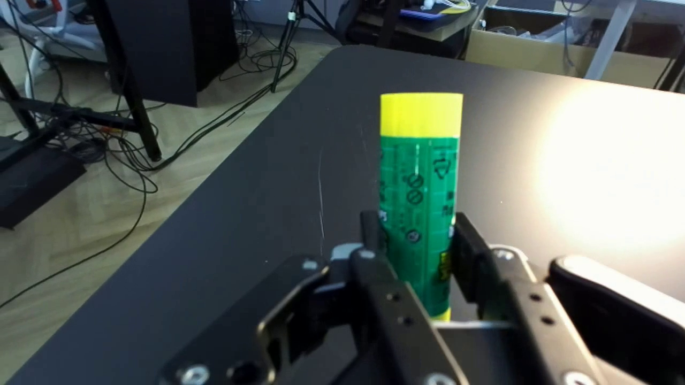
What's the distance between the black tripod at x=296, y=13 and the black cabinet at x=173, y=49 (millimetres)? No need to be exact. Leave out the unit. 741
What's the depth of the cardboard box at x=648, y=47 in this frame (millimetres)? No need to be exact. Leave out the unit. 1750
